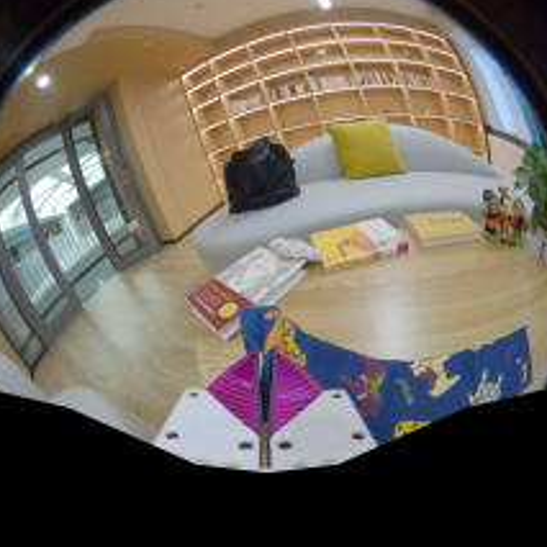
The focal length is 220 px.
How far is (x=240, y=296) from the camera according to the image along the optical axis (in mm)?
410

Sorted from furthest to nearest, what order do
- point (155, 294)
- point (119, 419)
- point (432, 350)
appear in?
point (155, 294)
point (119, 419)
point (432, 350)

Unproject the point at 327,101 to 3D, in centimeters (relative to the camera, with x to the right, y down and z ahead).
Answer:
(67.6, -208.6, 207.1)

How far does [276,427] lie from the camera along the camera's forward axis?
74mm

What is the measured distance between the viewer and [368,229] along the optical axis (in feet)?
1.68

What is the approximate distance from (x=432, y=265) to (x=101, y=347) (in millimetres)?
1841

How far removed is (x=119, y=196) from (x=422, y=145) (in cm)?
287.4

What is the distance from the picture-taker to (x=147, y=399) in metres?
0.80

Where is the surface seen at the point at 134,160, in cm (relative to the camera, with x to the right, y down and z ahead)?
(-144.7, -118.0, 179.3)

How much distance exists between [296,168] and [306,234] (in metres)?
0.70

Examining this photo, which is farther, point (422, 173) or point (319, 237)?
point (422, 173)

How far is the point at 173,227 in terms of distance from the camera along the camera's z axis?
7.543 feet

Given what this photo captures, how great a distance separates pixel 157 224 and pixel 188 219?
0.39 metres

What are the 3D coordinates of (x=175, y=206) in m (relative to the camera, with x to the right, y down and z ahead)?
(-1.105, -0.756, 2.304)

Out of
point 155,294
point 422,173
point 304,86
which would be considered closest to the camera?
point 422,173

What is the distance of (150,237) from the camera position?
2226 millimetres

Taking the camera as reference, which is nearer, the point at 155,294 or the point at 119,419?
the point at 119,419

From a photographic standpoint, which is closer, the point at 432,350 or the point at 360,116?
the point at 432,350

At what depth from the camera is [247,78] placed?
2.05m

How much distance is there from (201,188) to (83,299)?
2.12 m

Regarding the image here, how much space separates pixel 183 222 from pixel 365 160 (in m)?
2.07

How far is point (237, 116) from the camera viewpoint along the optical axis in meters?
2.39

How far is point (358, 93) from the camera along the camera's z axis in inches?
74.20
